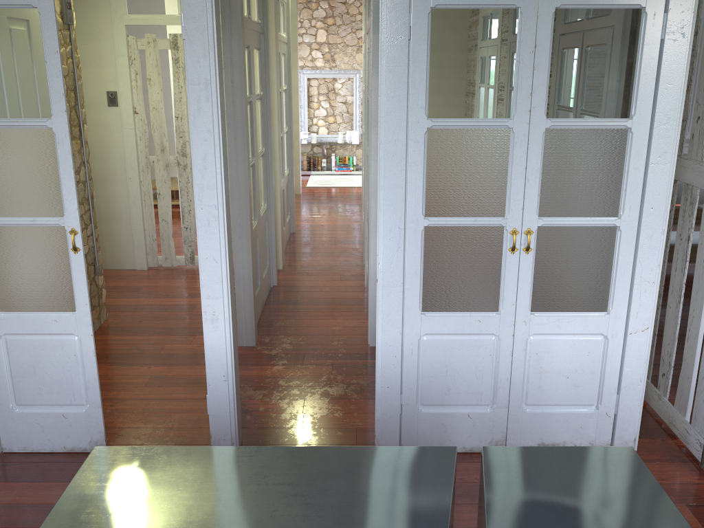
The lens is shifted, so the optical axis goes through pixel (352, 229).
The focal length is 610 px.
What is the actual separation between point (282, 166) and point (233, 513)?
4768 millimetres

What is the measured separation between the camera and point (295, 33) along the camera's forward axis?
337 inches

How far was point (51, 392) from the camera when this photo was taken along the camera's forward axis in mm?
2914

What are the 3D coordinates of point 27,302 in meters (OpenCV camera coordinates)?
(-1.49, 0.34, 2.80)

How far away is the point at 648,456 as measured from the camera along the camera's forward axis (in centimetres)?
296

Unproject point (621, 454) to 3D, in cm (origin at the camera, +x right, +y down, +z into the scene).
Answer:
(84, 70, 190)

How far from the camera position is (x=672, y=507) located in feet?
5.47

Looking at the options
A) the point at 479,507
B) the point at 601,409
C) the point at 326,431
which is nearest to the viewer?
the point at 479,507

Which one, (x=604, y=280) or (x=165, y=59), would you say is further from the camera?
(x=165, y=59)

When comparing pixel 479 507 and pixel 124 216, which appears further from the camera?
pixel 124 216

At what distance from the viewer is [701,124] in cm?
288

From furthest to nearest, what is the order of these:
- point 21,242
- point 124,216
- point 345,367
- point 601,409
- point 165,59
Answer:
point 165,59 → point 124,216 → point 345,367 → point 601,409 → point 21,242

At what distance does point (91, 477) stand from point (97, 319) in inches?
111

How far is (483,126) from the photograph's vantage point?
259 centimetres

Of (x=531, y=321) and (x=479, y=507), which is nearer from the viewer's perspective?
(x=479, y=507)

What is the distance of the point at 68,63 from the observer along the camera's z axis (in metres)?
3.95

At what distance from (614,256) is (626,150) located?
1.56ft

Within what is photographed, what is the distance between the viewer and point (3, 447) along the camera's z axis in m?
2.98

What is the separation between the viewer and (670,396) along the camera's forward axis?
350cm

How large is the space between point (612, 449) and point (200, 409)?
7.29 feet

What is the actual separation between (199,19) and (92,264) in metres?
2.50

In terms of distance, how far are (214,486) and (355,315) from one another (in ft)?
9.59

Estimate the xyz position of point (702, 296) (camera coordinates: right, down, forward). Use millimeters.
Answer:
(1654, 315, 2875)
